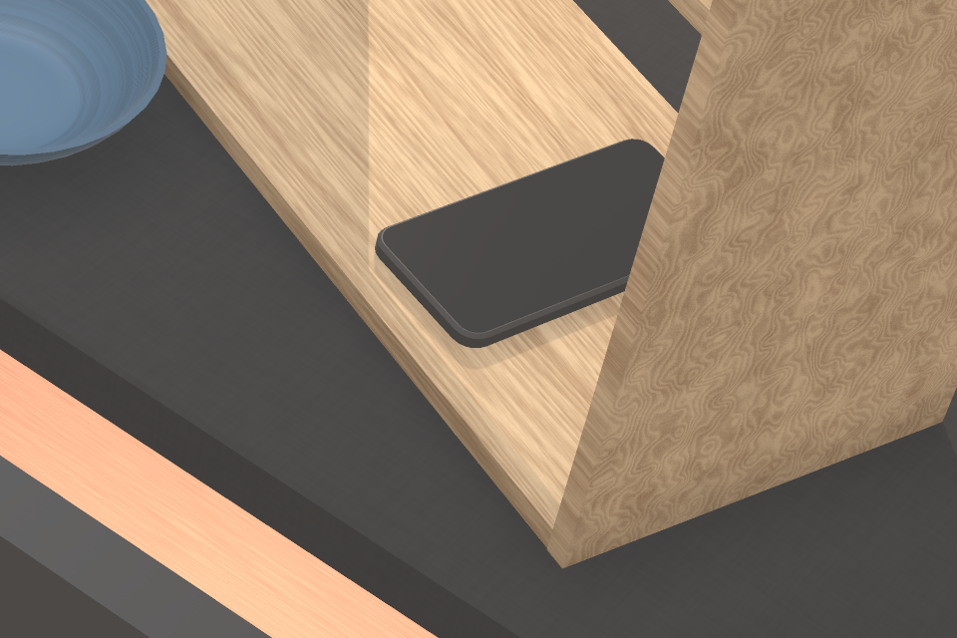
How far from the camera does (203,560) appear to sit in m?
2.411

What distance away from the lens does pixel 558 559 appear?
122.4 centimetres

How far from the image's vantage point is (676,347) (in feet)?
3.812

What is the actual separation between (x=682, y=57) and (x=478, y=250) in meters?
0.190

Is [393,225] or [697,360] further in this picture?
[393,225]

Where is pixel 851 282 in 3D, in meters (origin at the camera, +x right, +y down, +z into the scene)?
(0.135, -0.013, 1.201)

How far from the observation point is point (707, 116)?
1074 mm

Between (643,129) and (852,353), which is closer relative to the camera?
(852,353)

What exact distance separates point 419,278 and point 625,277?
85 millimetres

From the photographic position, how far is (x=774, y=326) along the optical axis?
1191 millimetres

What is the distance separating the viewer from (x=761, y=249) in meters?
1.150

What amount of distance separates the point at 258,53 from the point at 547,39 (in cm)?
13.0

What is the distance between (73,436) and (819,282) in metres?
1.359

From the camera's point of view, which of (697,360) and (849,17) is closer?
(849,17)

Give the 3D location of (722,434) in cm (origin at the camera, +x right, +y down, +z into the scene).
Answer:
(9.0, 4.3, 122.3)

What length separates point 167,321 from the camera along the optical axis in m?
1.278

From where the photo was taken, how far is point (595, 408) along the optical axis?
1.174 meters
